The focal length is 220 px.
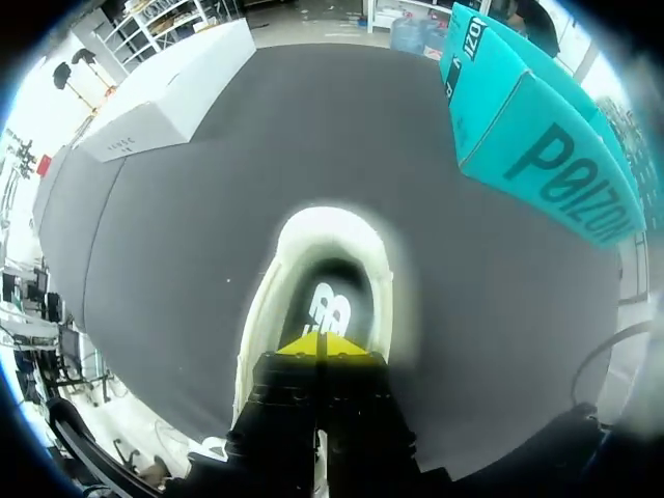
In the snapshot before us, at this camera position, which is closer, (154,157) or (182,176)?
(182,176)

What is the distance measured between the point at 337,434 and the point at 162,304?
253 mm

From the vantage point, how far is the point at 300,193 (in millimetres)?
216

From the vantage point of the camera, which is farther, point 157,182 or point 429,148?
point 157,182

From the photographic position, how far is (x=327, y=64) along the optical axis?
0.882 feet

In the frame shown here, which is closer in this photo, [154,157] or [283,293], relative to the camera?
[283,293]

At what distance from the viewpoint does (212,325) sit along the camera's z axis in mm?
194

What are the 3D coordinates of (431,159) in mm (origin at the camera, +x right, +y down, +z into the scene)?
(120, -105, 213)

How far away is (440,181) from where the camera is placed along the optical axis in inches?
8.14

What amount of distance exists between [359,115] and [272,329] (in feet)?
0.84

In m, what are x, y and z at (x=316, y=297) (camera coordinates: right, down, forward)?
(-0.006, 0.031, 0.145)

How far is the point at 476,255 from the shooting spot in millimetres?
186

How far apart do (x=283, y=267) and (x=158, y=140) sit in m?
0.34

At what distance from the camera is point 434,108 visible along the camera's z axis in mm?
231

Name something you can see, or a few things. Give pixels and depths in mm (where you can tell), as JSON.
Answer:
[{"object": "teal box", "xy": [538, 135]}, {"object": "shoebox", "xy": [167, 100], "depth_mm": 181}, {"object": "dark insole", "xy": [330, 305], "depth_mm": 143}, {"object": "sneaker", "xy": [311, 233]}]

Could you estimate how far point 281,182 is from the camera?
0.22m

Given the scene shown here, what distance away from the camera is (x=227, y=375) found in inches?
7.17

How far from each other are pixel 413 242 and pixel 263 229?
0.15 m
